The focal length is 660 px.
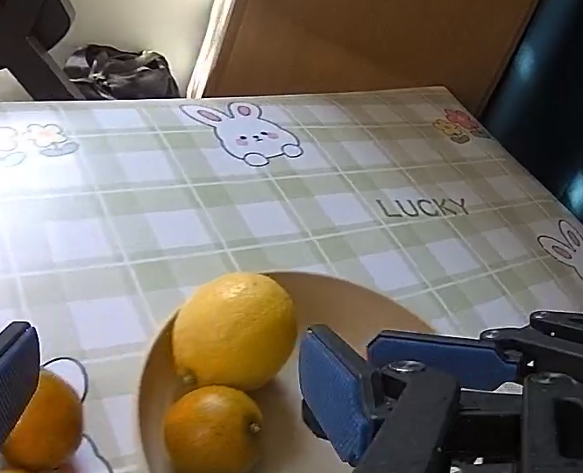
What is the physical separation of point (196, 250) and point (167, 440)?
148 mm

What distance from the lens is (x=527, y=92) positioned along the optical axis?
0.693 meters

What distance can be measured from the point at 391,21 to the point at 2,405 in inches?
25.25

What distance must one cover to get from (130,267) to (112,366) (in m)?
0.070

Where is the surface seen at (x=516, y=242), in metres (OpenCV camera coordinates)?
(0.188, 0.007, 0.523)

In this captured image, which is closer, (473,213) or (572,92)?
(473,213)

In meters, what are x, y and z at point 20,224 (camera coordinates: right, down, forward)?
(-0.155, -0.006, 0.356)

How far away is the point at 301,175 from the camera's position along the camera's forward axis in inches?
19.23

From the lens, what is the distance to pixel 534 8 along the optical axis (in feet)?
2.159

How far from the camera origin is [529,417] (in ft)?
0.300

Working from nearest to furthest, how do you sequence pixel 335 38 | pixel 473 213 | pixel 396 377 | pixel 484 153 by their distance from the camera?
pixel 396 377 → pixel 473 213 → pixel 484 153 → pixel 335 38

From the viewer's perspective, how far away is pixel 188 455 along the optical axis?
10.32 inches

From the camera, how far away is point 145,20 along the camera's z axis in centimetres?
126.0

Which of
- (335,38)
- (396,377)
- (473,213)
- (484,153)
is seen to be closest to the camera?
(396,377)

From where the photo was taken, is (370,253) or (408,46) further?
(408,46)

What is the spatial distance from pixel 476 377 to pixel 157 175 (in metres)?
0.262

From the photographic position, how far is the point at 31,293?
326mm

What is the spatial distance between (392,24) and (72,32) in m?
0.819

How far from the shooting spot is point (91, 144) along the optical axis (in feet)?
1.419

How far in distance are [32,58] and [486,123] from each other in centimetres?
73.0

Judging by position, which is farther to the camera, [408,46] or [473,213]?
[408,46]

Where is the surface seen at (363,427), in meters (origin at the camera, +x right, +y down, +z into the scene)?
(0.012, 0.031, 0.104)

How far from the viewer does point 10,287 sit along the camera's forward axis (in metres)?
0.323
